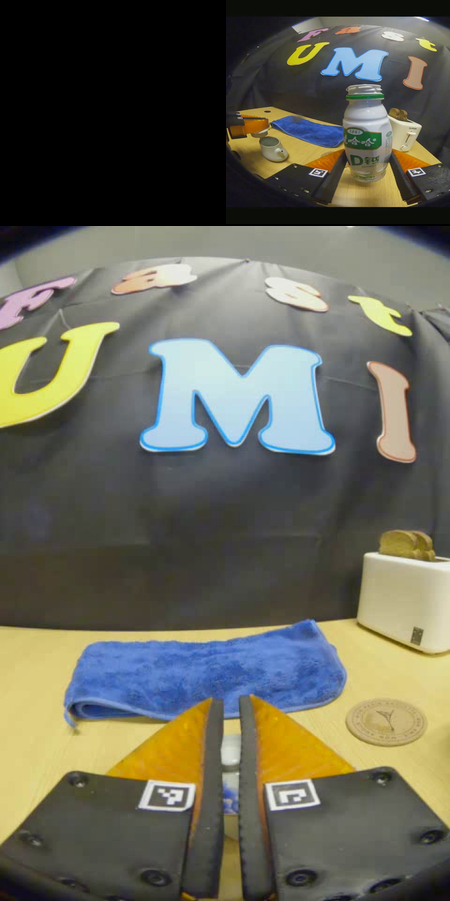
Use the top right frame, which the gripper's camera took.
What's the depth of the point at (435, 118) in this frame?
roughly 36 cm

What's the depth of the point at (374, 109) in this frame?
roughly 9 cm

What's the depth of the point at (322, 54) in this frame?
roughly 47 cm

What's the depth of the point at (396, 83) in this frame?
roughly 42 cm

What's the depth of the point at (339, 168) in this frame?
roughly 9 cm

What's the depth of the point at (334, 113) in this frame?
roughly 57 cm

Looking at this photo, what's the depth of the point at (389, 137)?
roughly 9 cm

